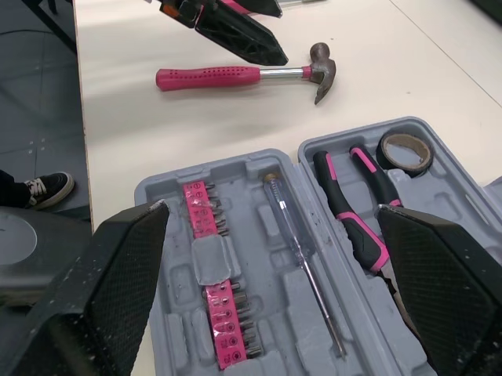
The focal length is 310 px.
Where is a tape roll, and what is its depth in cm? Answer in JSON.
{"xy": [401, 139], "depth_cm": 26.1}
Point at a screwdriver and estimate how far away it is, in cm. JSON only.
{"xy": [276, 192], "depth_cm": 23.3}
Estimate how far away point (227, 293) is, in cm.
19.2
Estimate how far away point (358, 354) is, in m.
0.177
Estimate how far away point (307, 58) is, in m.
0.337
